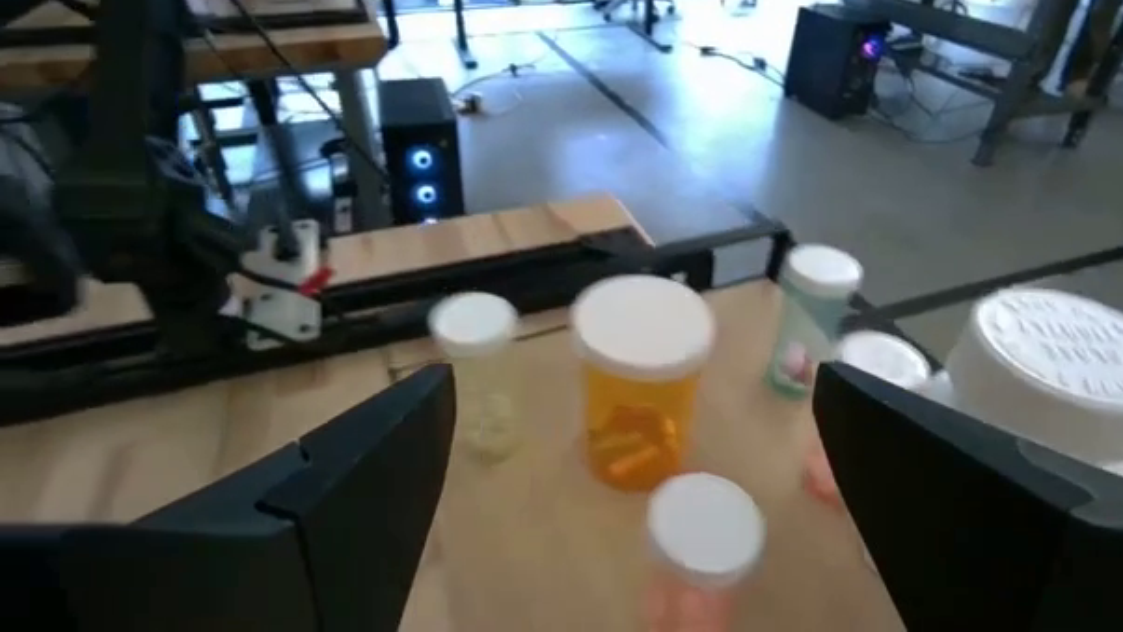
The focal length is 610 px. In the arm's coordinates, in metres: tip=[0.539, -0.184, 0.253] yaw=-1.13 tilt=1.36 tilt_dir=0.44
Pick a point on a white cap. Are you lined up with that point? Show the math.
White cap: pixel (643, 323)
Spot straight below the gripper: (635, 554)
Gap right in the picture ≈ 0.006 m
Gap up in the picture ≈ 0.071 m
Picture right, in the arm's axes = (cos(yaw), sin(yaw)) = (cos(-1.13), sin(-1.13)) = (0.427, -0.904)
Picture up, in the arm's axes = (-sin(yaw), cos(yaw)) = (0.904, 0.427)
Move = gap right × picture right + gap up × picture up = 0.006 × (0.427, -0.904) + 0.071 × (0.904, 0.427) = (0.067, 0.025) m
New position = tip + move = (0.539, -0.184) + (0.067, 0.025) = (0.606, -0.159) m
Distance to move = √(0.067² + 0.025²) = 0.072 m
Lined up (within 0.02 m)? 0.072 ≥ 0.02, so no
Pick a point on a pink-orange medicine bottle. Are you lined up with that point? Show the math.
Pink-orange medicine bottle: pixel (704, 522)
Spot straight below the gripper: (635, 554)
Gap right in the picture ≈ 0.016 m
Gap up in the picture ≈ 0.006 m
Picture right, in the arm's axes = (cos(yaw), sin(yaw)) = (cos(-1.13), sin(-1.13)) = (0.427, -0.904)
Picture up, in the arm's axes = (-sin(yaw), cos(yaw)) = (0.904, 0.427)
Move = gap right × picture right + gap up × picture up = 0.016 × (0.427, -0.904) + 0.006 × (0.904, 0.427) = (0.012, -0.012) m
New position = tip + move = (0.539, -0.184) + (0.012, -0.012) = (0.551, -0.196) m
Distance to move = √(0.012² + (-0.012)²) = 0.017 m
Lined up (within 0.02 m)? 0.017 < 0.02, so yes
